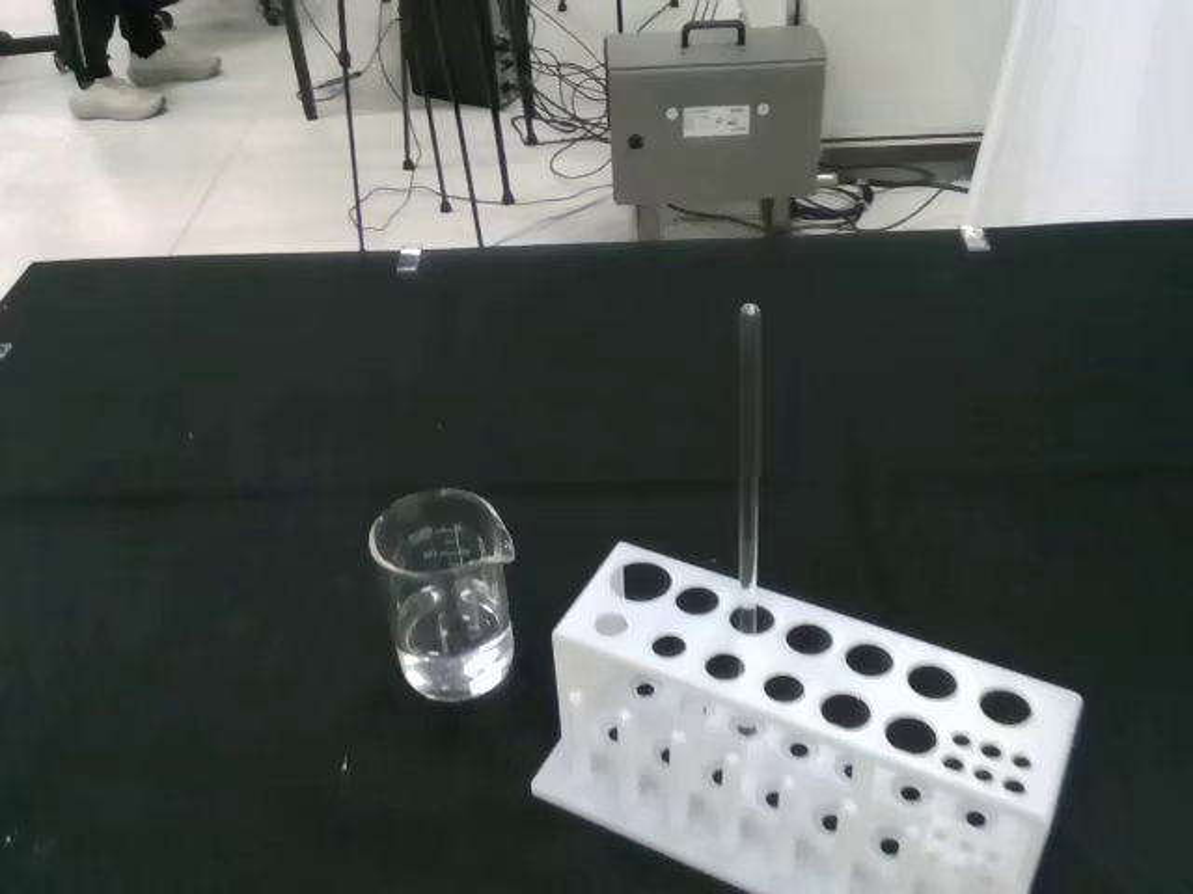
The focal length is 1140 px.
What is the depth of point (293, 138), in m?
3.077
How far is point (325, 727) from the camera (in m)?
0.615
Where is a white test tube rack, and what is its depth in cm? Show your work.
Position in the image: (808, 738)
Edges: (556, 673), (1046, 837)
Apparent size = √((1046 − 556)² + (837 − 673)²) = 517 px
Physical size ≈ 22.9 cm
Depth = focal length × physical size ÷ apparent size = 1140 × 22.9 ÷ 517 = 50.5 cm
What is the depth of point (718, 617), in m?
0.545
